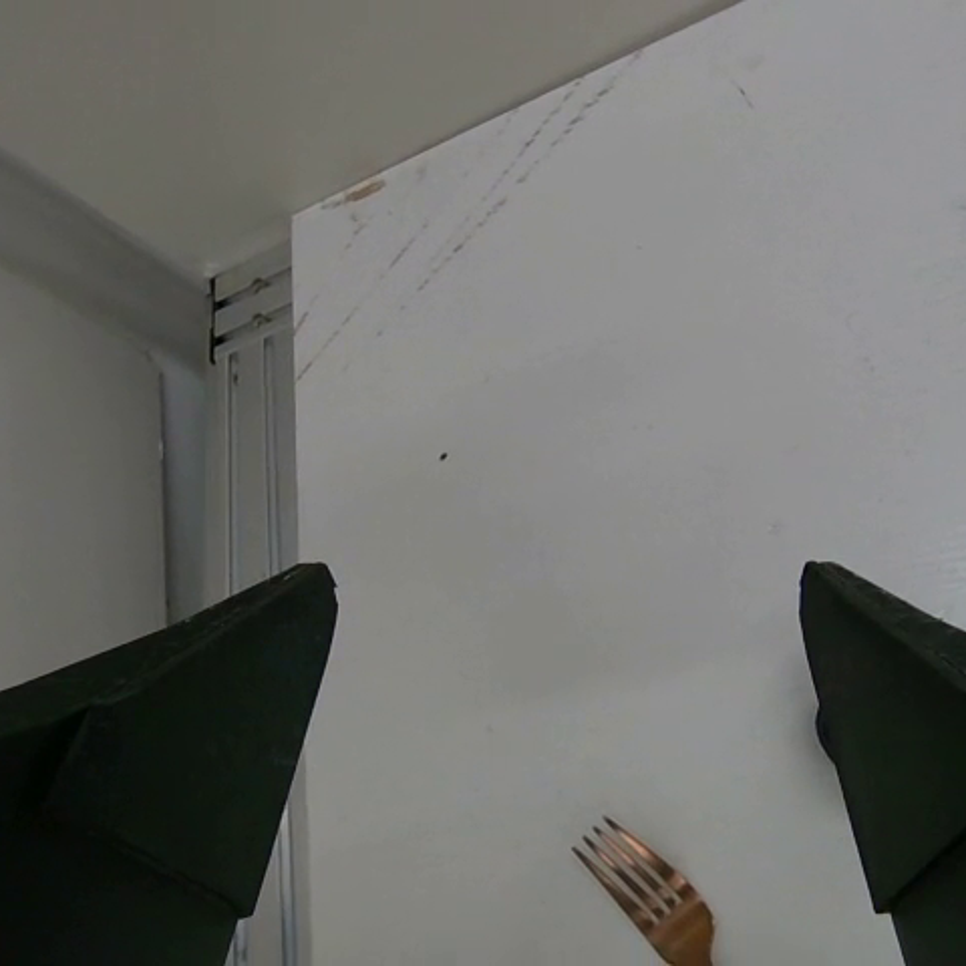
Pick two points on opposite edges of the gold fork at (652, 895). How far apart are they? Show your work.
Physical size ≈ 2.7 cm
Opposite edges: (629, 915), (680, 873)
Apparent size = sqrt((680 - 629)^2 + (915 - 873)^2) = 66 px
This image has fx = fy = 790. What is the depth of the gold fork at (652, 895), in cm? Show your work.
Distance from the camera = focal length * physical size / apparent size = 790 * 2.7 / 66 = 32.3 cm
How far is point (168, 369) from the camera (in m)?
0.622
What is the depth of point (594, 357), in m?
0.397
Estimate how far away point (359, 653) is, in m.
0.394
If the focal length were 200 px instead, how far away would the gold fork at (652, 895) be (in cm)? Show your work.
Distance from the camera = focal length * physical size / apparent size = 200 * 2.7 / 66 = 8.2 cm
